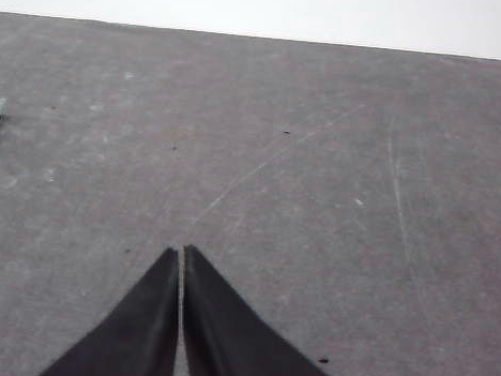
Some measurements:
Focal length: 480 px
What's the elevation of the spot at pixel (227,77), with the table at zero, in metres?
about 0.000 m
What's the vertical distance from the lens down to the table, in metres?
about 0.213 m
